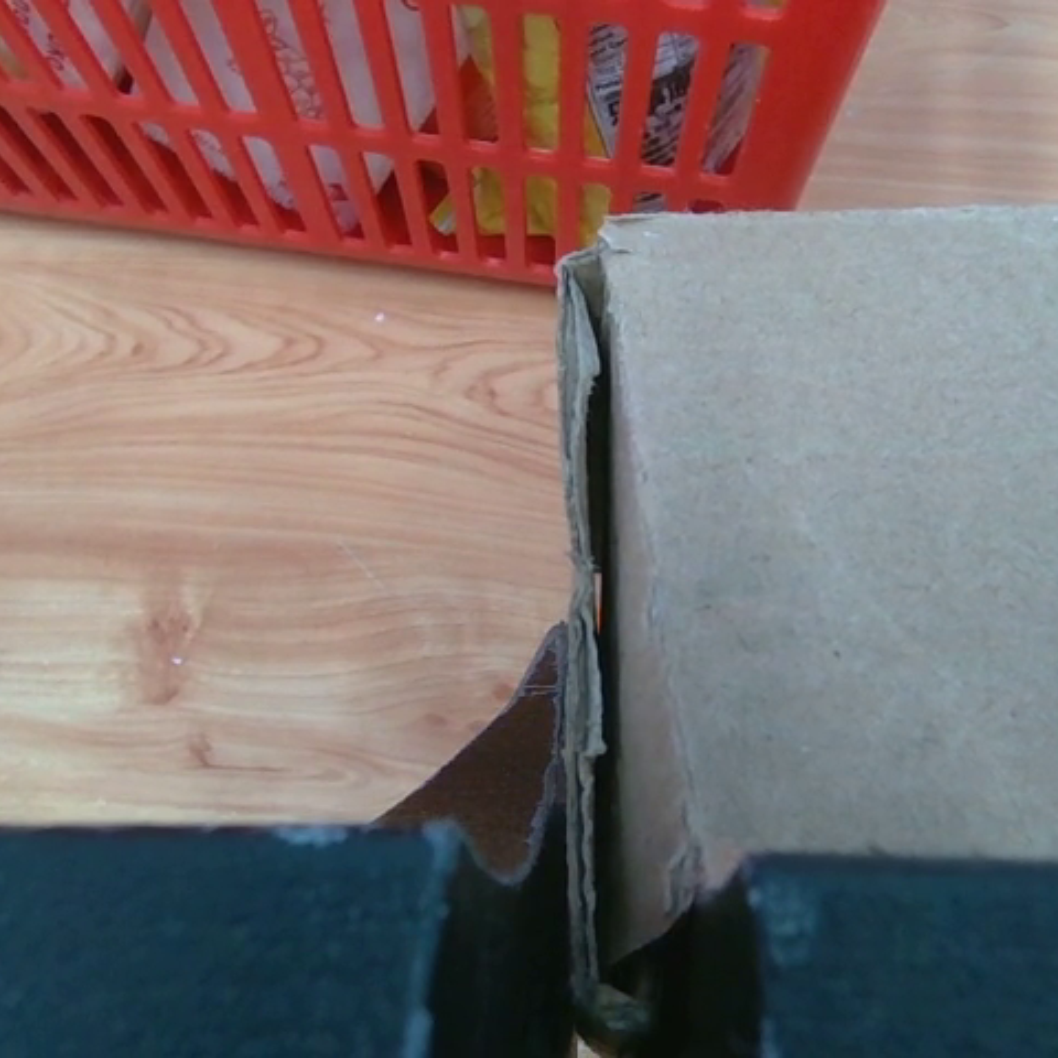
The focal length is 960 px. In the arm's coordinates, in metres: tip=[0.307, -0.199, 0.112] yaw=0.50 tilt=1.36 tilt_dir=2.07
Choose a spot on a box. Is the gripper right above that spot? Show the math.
Box: pixel (1048, 483)
Going straight down, the gripper lands at: (605, 649)
Gap right in the image: about 0.040 m
Gap up in the image: about -0.007 m, after correcting for the viewing angle (in raw pixels, the point is above the landing spot)
Image right, in the arm's axes = (cos(yaw), sin(yaw)) = (cos(0.50), sin(0.50)) = (0.878, 0.479)
Image up, in the arm's axes = (-sin(yaw), cos(yaw)) = (-0.479, 0.878)
Move = gap right * image right + gap up * image up = 0.040 * (0.878, 0.479) + (-0.007) * (-0.479, 0.878) = (0.038, 0.013) m
Target = tip + move = (0.307, -0.199) + (0.038, 0.013) = (0.345, -0.186) m
Distance to move = sqrt(0.038^2 + 0.013^2) = 0.040 m
Lined up (within 0.02 m)? 0.040 >= 0.02, so no
